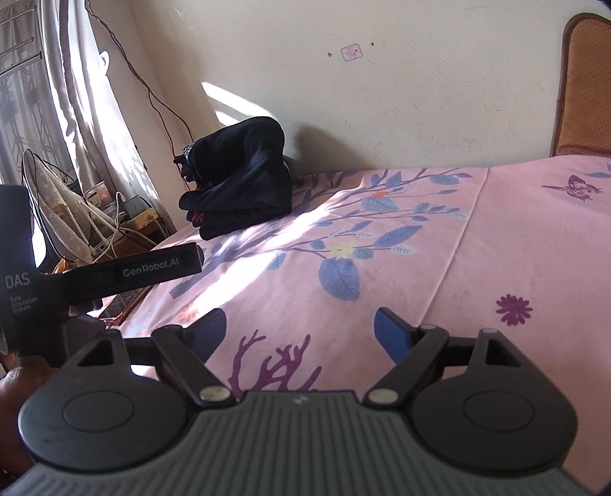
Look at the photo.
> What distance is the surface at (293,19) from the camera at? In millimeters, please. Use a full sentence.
The range from the camera to the surface at (293,19) is 382mm.
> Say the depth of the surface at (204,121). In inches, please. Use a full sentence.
The surface at (204,121) lies at roughly 26.6in from the camera.
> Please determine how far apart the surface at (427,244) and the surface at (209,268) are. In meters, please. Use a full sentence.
The 3D distance between the surface at (427,244) and the surface at (209,268) comes to 0.277m.
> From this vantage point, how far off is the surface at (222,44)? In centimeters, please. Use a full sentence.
From the lens, the surface at (222,44) is about 49.1cm away.
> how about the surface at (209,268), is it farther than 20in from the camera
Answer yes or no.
no
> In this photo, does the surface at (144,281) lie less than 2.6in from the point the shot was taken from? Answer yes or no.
no
